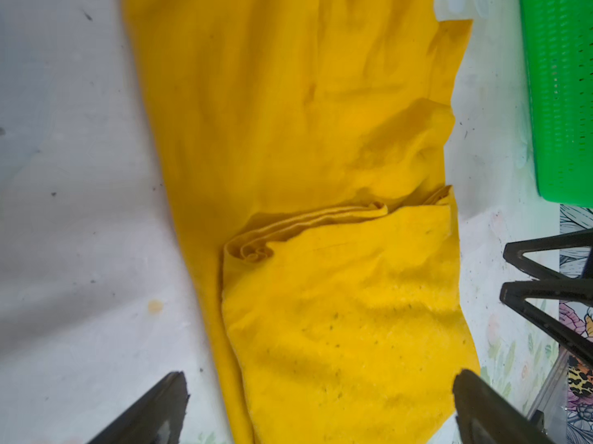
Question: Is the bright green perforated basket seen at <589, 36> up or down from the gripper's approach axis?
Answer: Up

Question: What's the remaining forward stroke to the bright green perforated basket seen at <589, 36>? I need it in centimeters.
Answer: ~29.5 centimeters

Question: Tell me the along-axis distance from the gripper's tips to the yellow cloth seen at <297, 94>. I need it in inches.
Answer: ~4.2 inches

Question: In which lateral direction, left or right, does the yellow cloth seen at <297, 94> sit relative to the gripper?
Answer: Left

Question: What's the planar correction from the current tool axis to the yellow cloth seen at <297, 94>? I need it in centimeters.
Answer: Left 1.1 centimeters, up 8.3 centimeters

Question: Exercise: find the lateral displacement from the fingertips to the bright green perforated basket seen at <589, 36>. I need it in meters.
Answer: Right 0.299 meters

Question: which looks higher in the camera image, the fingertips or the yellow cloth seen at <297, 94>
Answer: The yellow cloth seen at <297, 94>

